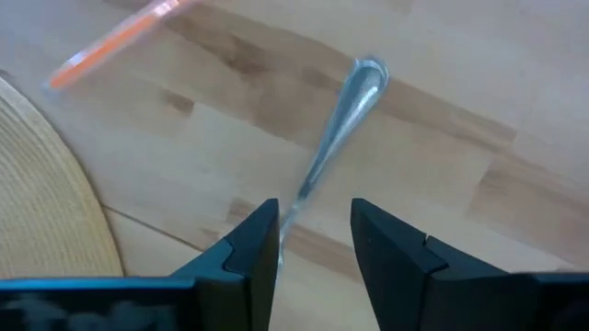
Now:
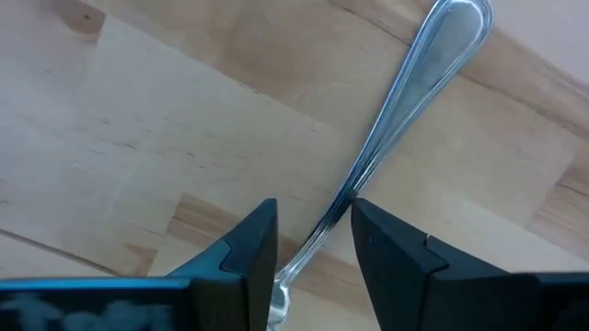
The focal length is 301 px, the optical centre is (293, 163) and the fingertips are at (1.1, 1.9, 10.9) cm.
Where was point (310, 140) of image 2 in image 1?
[300, 159]
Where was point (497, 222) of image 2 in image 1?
[441, 211]
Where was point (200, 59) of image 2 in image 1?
[244, 120]
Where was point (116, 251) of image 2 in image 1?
[194, 232]
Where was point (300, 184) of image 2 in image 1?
[295, 185]
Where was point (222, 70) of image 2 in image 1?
[256, 125]
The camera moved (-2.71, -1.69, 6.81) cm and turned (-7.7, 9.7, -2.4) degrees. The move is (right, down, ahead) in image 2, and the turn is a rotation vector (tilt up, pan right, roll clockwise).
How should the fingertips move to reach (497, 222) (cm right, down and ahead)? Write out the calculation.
Same point in image 1: (441, 211)
Lens distortion: small
With the camera's turn undone = (441, 211) rotated by (7.7, -9.7, 2.4) degrees = (379, 173)
Disparity in x = 379 − 497 = -118 px
Pixels from centre = 379 − 293 = 86 px
Depth = (focal length × move right − pixels from centre × move ahead) ÷ disparity = (301 × (-2.71) − 86 × 6.81) ÷ (-118) = (-815.71 − 585.66) ÷ (-118) = -1401.37 ÷ (-118) = 11.9 cm
Right of the camera = (x − centre x) × depth ÷ focal length = (497 − 293) × 11.9 ÷ 301 = 8.1 cm
Down from the camera = (y − centre y) × depth ÷ focal length = (222 − 163) × 11.9 ÷ 301 = 2.3 cm
Offset = (right, down, depth) − fingertips = (8.1, 2.3, 11.9) − (1.1, 1.9, 10.9) = (7.0, 0.4, 1.0) cm
Between the fingers? no
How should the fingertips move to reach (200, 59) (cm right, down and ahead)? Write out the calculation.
Same point in image 1: (244, 120)
Lens distortion: small, but the shift is too small to rely on once the turn is undone
Estimated depth ≈ 9.8 cm
Right of the camera = (x − centre x) × depth ÷ focal length = (200 − 293) × 9.8 ÷ 301 = -3.0 cm
Down from the camera = (y − centre y) × depth ÷ focal length = (59 − 163) × 9.8 ÷ 301 = -3.4 cm
Offset = (right, down, depth) − fingertips = (-3.0, -3.4, 9.8) − (1.1, 1.9, 10.9) = (-4.1, -5.3, -1.1) cm
Between the fingers? no
